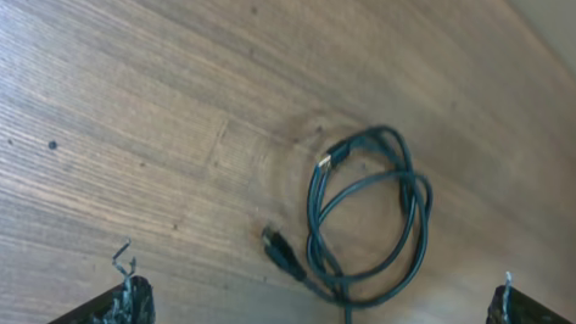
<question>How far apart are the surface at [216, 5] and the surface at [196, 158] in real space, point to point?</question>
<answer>112 mm.</answer>
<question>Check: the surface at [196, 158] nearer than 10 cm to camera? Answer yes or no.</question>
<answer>No.</answer>
